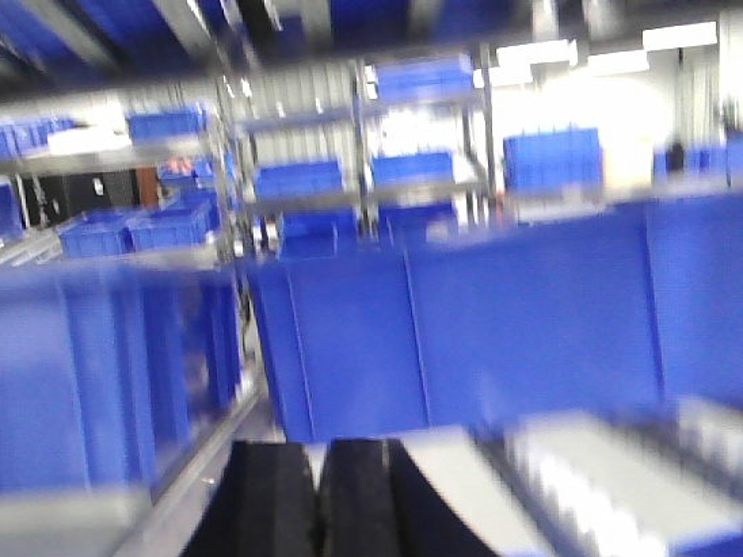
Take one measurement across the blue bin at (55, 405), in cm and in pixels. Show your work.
Physical size ≈ 14.7 cm
Edges: (47, 267), (61, 488)
Size in the image = sqrt((61 - 47)^2 + (488 - 267)^2) = 221 px
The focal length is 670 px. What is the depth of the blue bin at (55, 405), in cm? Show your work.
Distance from the camera = focal length * physical size / size in the image = 670 * 14.7 / 221 = 44.6 cm
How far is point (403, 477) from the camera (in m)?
0.102
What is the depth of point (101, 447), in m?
0.446
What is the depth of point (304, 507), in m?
0.094
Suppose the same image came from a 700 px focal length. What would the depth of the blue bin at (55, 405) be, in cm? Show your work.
Distance from the camera = focal length * physical size / size in the image = 700 * 14.7 / 221 = 46.6 cm
